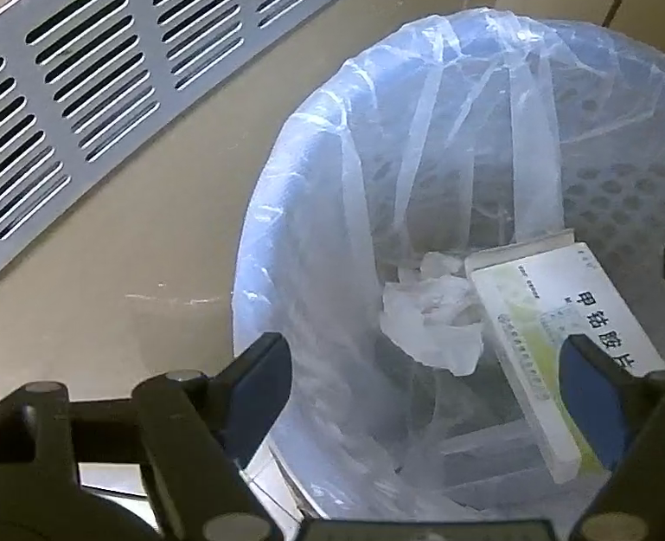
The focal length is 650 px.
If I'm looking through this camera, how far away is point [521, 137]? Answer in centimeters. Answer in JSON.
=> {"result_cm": 30.1}
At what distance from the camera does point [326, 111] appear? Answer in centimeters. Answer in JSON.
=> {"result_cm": 24.0}
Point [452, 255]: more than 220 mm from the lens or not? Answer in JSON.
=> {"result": true}
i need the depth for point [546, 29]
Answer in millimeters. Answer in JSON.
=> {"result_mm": 258}
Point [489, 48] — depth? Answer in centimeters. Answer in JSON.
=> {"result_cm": 25.9}
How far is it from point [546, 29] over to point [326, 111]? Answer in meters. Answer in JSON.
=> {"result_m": 0.108}
